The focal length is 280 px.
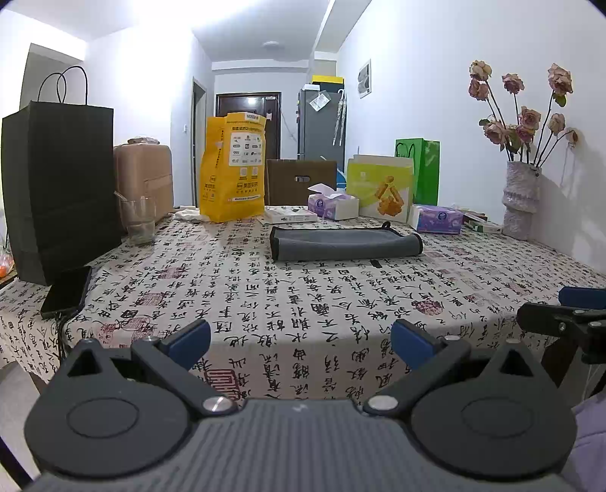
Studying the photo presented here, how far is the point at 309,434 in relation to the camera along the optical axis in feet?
0.16

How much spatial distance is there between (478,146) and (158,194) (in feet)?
4.11

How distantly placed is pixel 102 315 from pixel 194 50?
4.11 metres

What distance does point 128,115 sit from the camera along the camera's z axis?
93.92 inches

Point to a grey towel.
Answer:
[347,243]

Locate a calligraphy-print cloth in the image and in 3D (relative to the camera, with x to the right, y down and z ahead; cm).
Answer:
(303,303), at (0.2, 6.6, 36.2)

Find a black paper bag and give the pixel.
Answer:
(61,182)

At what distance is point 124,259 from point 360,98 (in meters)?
2.81

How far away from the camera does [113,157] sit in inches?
20.06

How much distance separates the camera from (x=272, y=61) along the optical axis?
4126mm

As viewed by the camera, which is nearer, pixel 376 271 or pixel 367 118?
pixel 376 271

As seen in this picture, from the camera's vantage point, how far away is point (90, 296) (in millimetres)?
329

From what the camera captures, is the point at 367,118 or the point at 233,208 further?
the point at 367,118

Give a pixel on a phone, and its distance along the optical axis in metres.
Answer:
[66,291], 0.321 metres

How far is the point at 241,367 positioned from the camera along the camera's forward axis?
0.28 metres

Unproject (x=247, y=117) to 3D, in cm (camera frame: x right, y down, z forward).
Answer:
(-14.7, -36.8, 70.0)

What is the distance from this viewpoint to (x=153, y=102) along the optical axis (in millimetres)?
2480

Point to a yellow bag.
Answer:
(233, 170)

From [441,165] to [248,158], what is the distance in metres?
1.08

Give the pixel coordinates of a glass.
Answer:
(138, 221)

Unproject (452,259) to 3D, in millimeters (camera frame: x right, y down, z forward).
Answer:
(310, 15, 524)

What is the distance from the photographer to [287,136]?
483.7cm

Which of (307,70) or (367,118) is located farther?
(307,70)
